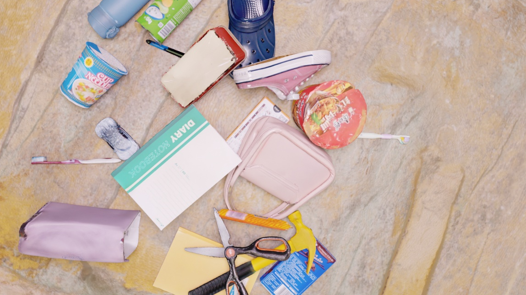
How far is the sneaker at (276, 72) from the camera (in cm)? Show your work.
Opposite edges: (233, 80), (331, 60)
Real size across the view ≈ 20.1 cm
Size in pixels = √((331 - 233)² + (80 - 60)²) = 100 px
Focal length ≈ 420 px
Depth = focal length · real size / size in pixels = 420 · 20.1 / 100 = 84.4 cm
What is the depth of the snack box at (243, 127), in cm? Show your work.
Opposite edges: (278, 106), (236, 152)
Real size across the view ≈ 13.5 cm
Size in pixels = √((278 - 236)² + (152 - 106)²) = 62 px
Depth = focal length · real size / size in pixels = 420 · 13.5 / 62 = 91.5 cm
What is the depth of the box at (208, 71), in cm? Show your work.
Opposite edges: (170, 94), (236, 38)
Real size across the view ≈ 17.3 cm
Size in pixels = √((236 - 170)² + (94 - 38)²) = 87 px
Depth = focal length · real size / size in pixels = 420 · 17.3 / 87 = 83.5 cm
